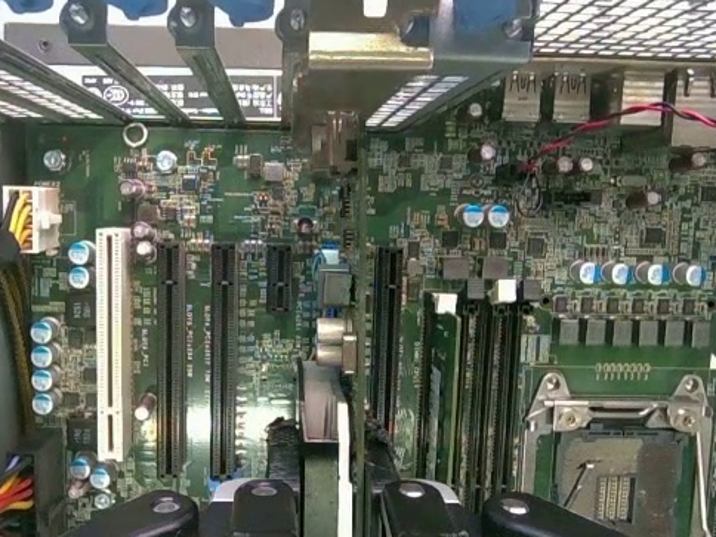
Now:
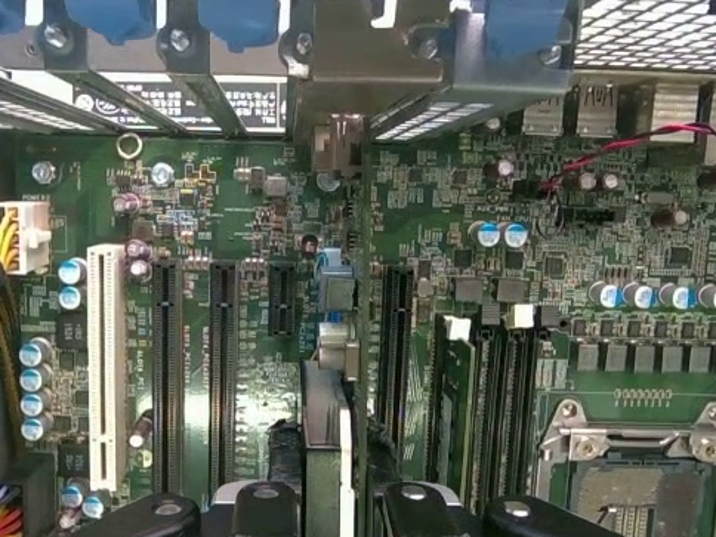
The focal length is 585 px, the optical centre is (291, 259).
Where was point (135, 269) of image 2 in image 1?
[141, 250]
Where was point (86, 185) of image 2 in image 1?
[94, 172]
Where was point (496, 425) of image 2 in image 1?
[483, 398]
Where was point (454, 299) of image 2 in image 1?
[442, 278]
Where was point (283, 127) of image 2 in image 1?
[279, 117]
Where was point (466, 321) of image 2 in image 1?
[453, 296]
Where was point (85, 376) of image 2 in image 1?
[92, 354]
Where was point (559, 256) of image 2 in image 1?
[541, 236]
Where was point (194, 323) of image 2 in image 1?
[196, 302]
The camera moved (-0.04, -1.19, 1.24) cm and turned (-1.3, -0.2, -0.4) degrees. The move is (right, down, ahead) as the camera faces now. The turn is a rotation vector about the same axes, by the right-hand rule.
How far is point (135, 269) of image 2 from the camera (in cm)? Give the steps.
In image 1: (141, 250)
Lens distortion: small
Without the rotation = (141, 250) rotated by (1.3, 0.2, 0.4) degrees = (143, 236)
Shift in y = 236 - 269 = -33 px
Pixels from centre = 236 - 259 = -23 px
Depth = (focal length * move down - pixels from centre * move ahead) / shift = (585 * (-1.19) - (-23) * 1.24) / (-33) = (-696.15 - (-28.52)) / (-33) = -667.63 / (-33) = 20.2 cm
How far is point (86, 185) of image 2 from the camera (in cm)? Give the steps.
In image 1: (94, 172)
Lens distortion: small
Without the rotation = (94, 172) rotated by (1.3, 0.2, 0.4) degrees = (96, 157)
Shift in y = 157 - 185 = -28 px
Pixels from centre = 157 - 259 = -102 px
Depth = (focal length * move down - pixels from centre * move ahead) / shift = (585 * (-1.19) - (-102) * 1.24) / (-28) = (-696.15 - (-126.48)) / (-28) = -569.67 / (-28) = 20.3 cm
